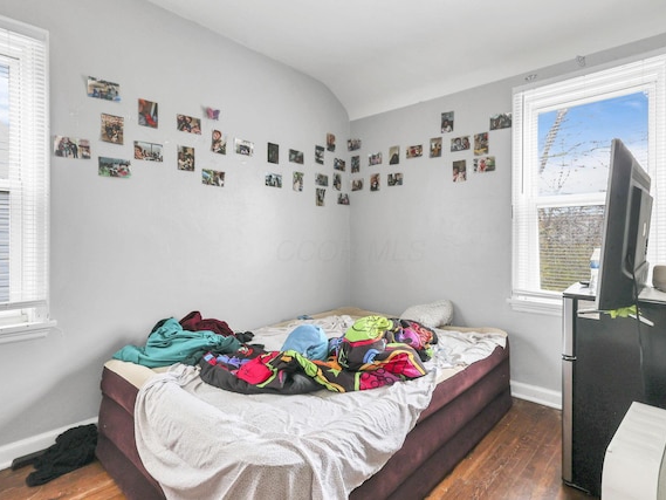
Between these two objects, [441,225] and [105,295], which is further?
[441,225]

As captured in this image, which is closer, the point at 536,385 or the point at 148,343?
the point at 148,343

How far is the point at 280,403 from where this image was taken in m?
1.55

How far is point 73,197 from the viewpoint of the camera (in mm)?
2047

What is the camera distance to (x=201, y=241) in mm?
2569

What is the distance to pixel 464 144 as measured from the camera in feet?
9.39

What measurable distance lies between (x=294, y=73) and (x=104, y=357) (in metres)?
2.61

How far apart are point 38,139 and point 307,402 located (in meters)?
1.93

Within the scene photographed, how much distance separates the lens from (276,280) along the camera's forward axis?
3.06m

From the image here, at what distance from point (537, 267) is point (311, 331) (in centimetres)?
177

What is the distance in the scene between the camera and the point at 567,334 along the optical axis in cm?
158

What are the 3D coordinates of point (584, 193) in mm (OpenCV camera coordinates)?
(1737, -387, 2368)

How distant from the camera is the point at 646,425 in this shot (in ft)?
3.58

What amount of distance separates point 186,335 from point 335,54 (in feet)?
7.77

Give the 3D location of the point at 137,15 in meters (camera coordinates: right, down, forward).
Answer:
(-1.20, -1.44, 2.25)

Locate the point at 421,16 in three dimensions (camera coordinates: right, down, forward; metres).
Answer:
(0.58, -1.52, 2.29)

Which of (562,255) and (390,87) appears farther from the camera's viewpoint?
(390,87)

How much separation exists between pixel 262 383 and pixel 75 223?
1405 millimetres

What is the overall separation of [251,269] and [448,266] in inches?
64.7

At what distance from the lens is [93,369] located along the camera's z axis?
6.98 feet

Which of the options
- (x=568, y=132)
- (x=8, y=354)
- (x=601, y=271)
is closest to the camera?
(x=601, y=271)

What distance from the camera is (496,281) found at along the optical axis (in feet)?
8.91

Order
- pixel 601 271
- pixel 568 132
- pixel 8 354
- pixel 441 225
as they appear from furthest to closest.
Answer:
1. pixel 441 225
2. pixel 568 132
3. pixel 8 354
4. pixel 601 271
